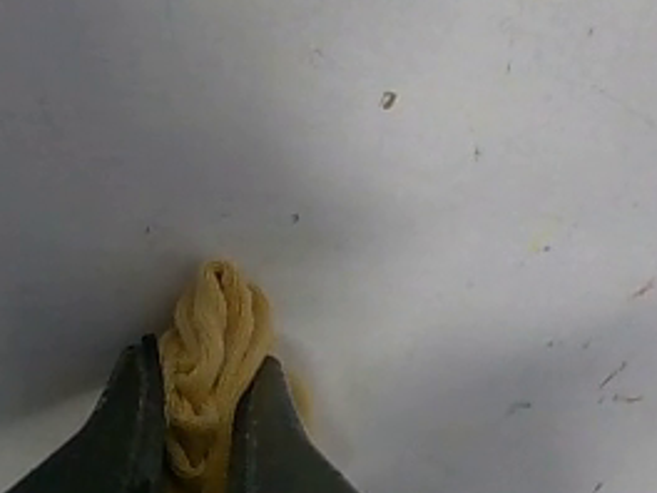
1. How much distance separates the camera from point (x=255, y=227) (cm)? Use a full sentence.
In this image, the depth of point (x=255, y=227) is roughly 15.0 cm.
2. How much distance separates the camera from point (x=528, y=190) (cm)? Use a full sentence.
In this image, the depth of point (x=528, y=190) is roughly 18.2 cm.
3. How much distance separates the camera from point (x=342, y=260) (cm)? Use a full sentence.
In this image, the depth of point (x=342, y=260) is roughly 16.5 cm.
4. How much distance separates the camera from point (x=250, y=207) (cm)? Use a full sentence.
In this image, the depth of point (x=250, y=207) is roughly 14.7 cm.
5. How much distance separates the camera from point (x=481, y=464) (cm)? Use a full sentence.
In this image, the depth of point (x=481, y=464) is roughly 23.4 cm.
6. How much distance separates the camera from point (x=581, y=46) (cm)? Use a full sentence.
In this image, the depth of point (x=581, y=46) is roughly 16.7 cm.
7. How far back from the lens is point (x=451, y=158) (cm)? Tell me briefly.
The camera's distance to point (x=451, y=158) comes out to 16.5 cm.
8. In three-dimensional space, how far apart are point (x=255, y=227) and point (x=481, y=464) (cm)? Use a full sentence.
Measured point to point, point (x=255, y=227) and point (x=481, y=464) are 11.1 cm apart.
